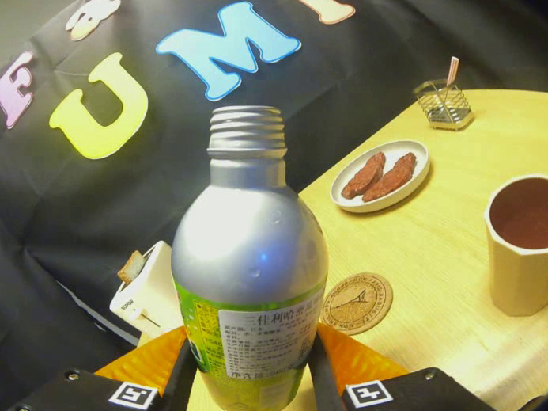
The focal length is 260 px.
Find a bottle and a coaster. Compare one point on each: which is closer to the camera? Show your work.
Bottle: pixel (248, 260), depth ≈ 7.9 cm
Coaster: pixel (357, 302), depth ≈ 27.8 cm
Depths: 7.9 < 27.8
Closer to the camera: bottle
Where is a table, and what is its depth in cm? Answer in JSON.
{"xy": [452, 308], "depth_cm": 19.1}
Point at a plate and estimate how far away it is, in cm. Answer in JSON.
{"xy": [381, 174], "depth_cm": 45.2}
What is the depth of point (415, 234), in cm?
30.2
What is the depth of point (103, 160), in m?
0.623
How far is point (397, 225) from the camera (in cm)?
33.8
